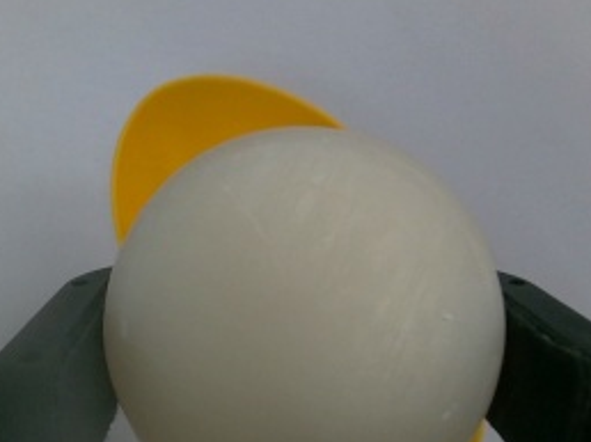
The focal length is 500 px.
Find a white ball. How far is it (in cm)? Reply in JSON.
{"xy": [305, 308], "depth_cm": 6.4}
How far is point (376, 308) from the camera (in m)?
0.064
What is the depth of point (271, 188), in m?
0.068
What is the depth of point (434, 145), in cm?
19.2
